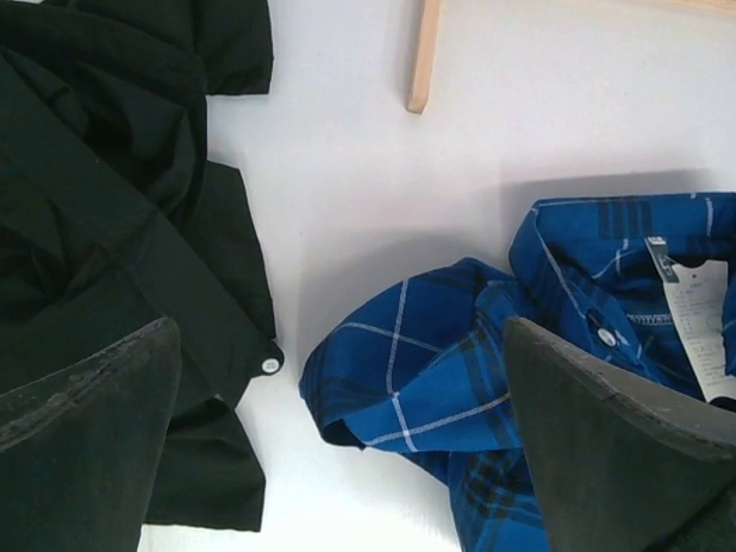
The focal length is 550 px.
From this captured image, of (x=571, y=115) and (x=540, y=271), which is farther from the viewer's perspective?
(x=571, y=115)

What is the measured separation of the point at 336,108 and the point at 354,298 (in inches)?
5.78

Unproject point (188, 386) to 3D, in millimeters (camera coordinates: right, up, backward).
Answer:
(-113, -69, -339)

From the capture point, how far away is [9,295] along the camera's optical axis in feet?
0.952

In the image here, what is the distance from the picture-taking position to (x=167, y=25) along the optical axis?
13.79 inches

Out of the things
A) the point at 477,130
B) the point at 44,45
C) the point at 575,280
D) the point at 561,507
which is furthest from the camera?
the point at 477,130

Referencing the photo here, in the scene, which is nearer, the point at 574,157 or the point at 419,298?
the point at 419,298

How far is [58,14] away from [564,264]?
0.369 m

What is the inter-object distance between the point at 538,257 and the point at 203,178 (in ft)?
0.737

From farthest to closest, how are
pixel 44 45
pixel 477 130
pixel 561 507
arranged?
pixel 477 130 > pixel 44 45 > pixel 561 507

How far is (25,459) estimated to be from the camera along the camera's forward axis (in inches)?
3.03

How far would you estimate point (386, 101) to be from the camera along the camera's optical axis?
420 mm

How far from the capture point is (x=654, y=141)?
17.31 inches

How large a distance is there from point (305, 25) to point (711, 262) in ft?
1.145

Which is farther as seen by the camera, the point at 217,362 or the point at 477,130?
the point at 477,130

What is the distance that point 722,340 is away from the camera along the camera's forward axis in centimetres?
35.1

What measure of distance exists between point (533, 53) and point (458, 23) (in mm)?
66

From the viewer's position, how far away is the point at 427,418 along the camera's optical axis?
1.008ft

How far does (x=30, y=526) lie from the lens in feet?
0.257

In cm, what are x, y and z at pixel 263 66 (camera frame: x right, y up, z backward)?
(-7.7, 15.5, -39.6)

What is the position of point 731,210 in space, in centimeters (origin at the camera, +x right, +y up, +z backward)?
(25.9, 4.7, -39.4)

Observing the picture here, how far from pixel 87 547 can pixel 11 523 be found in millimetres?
26

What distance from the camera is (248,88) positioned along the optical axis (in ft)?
1.316
